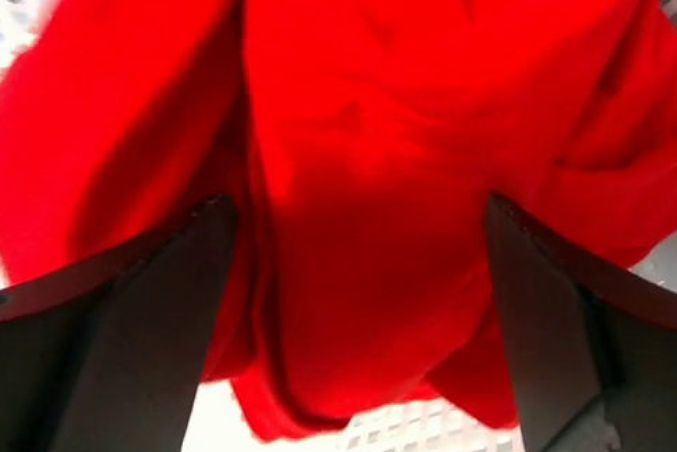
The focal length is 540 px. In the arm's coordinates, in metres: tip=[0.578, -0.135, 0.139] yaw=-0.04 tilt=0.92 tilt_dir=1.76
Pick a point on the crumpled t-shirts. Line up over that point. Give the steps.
Crumpled t-shirts: at (368, 111)
Where the gripper would land: (359, 207)
Gap right in the image ≈ 0.007 m
Gap up in the image ≈ 0.025 m
Image right, in the arm's axes = (cos(yaw), sin(yaw)) = (cos(-0.04), sin(-0.04)) = (0.999, -0.040)
Image up, in the arm's axes = (-sin(yaw), cos(yaw)) = (0.040, 0.999)
Move = gap right · image right + gap up · image up = 0.007 · (0.999, -0.040) + 0.025 · (0.040, 0.999) = (0.008, 0.025) m
Goal = tip + move = (0.578, -0.135) + (0.008, 0.025) = (0.586, -0.110) m
Distance to move = √(0.008² + 0.025²) = 0.026 m
Already lined up (within 0.02 m)? 0.026 ≥ 0.02, so no
